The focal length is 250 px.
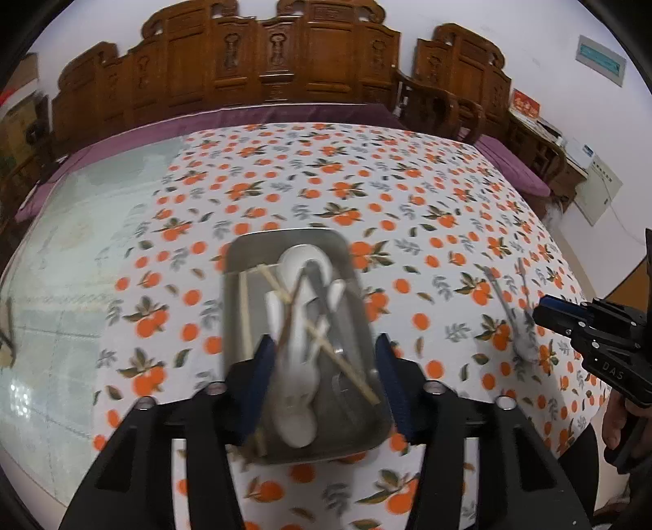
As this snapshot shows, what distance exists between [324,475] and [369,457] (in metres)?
0.044

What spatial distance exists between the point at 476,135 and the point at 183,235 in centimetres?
93.4

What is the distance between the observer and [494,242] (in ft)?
1.182

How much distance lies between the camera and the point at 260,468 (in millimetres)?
166

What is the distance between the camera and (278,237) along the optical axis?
0.253m

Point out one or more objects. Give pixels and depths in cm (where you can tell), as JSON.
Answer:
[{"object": "metal spoon", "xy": [518, 326], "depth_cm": 26.8}, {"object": "wooden armchair", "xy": [461, 82], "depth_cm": 93.0}, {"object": "steel tray", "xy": [359, 294], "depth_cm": 23.4}, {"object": "cloth", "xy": [326, 184], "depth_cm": 39.1}, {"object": "carved wooden bench", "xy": [265, 57]}, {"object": "glass-topped table", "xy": [82, 245]}]

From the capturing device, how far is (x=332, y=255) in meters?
0.277

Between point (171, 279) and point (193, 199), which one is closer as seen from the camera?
point (171, 279)

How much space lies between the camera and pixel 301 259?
269 mm

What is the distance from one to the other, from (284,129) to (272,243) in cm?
41.3

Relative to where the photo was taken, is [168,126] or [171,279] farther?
[168,126]

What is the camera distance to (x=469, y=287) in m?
0.299

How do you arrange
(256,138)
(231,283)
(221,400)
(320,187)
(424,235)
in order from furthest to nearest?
(256,138)
(320,187)
(424,235)
(231,283)
(221,400)

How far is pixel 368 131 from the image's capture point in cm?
55.2

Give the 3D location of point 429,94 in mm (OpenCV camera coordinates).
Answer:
(384, -673, 683)

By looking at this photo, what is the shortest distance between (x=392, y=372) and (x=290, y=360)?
5.51 inches

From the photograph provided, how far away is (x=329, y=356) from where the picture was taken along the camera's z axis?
0.761 ft

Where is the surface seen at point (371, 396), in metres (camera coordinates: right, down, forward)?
(0.043, 0.111, 0.212)
